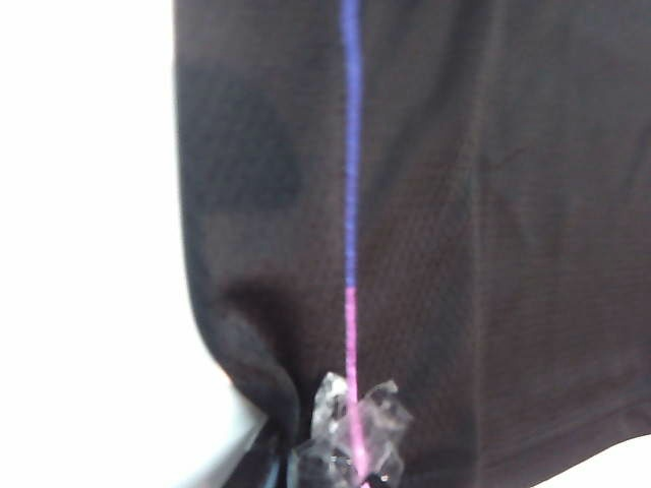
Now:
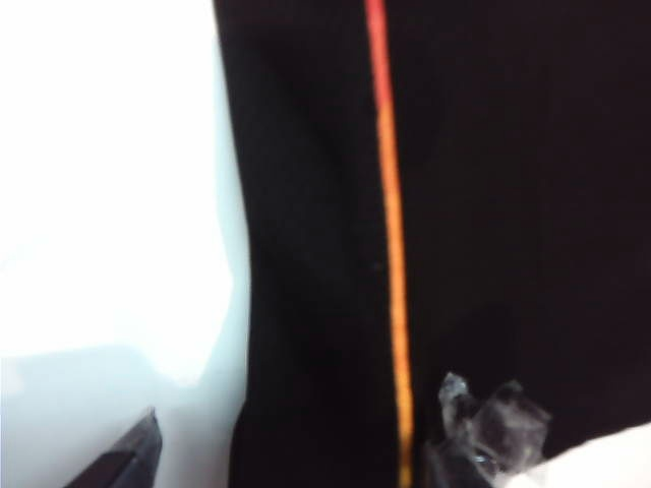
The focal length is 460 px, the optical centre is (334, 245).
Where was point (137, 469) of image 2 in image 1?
on the gripper
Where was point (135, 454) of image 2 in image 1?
on the gripper
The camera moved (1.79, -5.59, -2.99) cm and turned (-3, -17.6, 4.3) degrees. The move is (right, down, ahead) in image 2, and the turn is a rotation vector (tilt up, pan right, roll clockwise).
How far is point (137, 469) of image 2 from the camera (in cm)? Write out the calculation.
Same point in image 1: it moves with the camera, so can't triangulate
Depth by eye: about 8.4 cm
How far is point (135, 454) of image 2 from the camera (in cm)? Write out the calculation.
Same point in image 1: it moves with the camera, so can't triangulate
Depth by eye: about 8.3 cm
